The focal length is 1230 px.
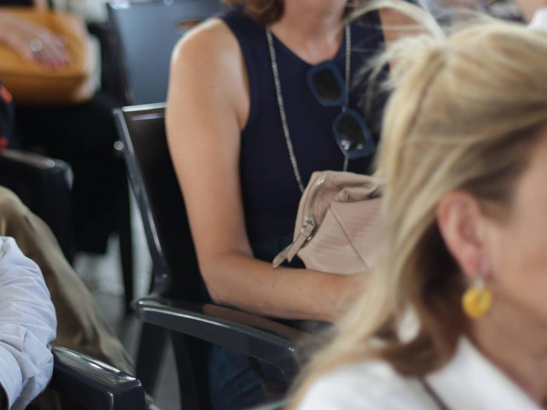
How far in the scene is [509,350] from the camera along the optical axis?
3.88 feet

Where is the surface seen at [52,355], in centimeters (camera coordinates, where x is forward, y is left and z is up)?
(182, 33, -22)

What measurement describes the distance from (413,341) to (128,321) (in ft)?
7.69

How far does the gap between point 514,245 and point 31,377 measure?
0.88 m

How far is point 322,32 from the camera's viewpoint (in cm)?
235

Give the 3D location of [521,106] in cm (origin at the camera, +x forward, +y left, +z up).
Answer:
(110, -22, 9)

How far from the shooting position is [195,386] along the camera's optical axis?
2196mm

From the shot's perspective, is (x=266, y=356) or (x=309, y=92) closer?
(x=266, y=356)

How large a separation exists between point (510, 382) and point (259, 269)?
0.97 m

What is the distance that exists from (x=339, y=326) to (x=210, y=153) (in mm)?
936

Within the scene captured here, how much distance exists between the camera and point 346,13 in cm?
243

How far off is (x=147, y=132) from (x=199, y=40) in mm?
193

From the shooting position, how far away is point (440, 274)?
3.84 ft

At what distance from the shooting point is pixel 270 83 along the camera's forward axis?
2.24m

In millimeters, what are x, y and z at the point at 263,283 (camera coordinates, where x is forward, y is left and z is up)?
(2054, 17, -130)

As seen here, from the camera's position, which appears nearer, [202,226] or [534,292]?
[534,292]

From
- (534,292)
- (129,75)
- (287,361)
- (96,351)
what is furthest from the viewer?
(129,75)

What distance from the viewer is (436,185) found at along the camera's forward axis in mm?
1113

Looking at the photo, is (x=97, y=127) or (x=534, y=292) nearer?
(x=534, y=292)

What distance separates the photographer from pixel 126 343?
10.8 ft

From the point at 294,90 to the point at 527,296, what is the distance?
3.90 ft

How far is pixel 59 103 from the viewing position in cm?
348

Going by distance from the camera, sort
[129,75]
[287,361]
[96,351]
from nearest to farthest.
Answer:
[287,361] → [96,351] → [129,75]
